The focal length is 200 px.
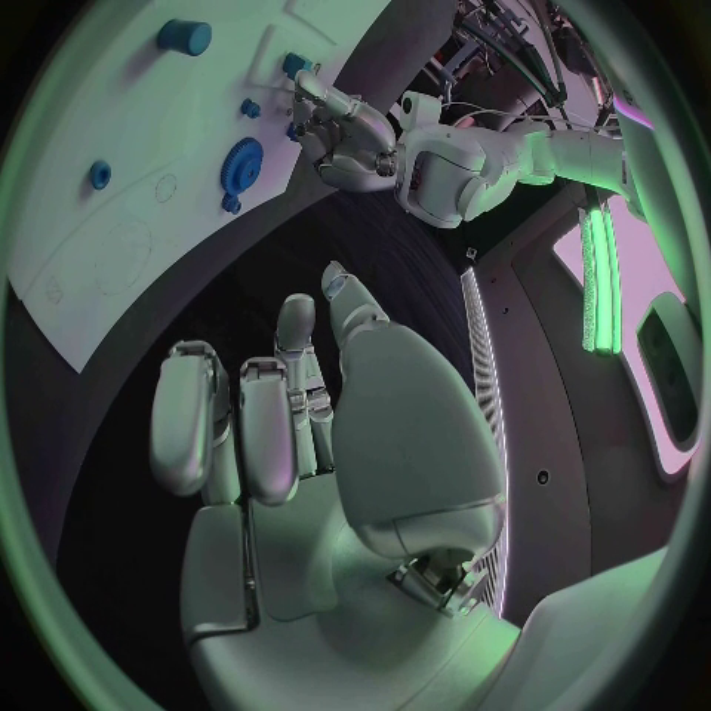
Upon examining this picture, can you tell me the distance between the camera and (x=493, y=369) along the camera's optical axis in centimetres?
152.3

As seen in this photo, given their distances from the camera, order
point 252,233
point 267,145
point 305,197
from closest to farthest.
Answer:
point 267,145 < point 252,233 < point 305,197

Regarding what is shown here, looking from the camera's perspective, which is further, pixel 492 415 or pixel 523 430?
pixel 492 415

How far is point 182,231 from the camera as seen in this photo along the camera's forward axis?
16.0 cm

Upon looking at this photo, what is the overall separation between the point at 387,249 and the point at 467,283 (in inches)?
67.28

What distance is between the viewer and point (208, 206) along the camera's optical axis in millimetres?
176

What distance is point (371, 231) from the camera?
4.207 ft

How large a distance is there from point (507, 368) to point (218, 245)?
1964 millimetres

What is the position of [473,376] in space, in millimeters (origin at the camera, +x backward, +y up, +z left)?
(-1688, -165, -1176)

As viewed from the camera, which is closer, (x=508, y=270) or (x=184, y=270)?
(x=184, y=270)

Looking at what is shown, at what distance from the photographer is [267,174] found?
0.24 meters

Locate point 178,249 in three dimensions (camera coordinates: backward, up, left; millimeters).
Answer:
(-169, 99, 200)

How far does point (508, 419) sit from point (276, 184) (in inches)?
68.41

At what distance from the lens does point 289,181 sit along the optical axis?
12.78 inches

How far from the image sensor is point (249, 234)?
0.33 m

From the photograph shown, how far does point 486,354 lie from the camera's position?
1658 mm

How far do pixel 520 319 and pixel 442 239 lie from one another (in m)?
1.35

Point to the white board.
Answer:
(89, 280)
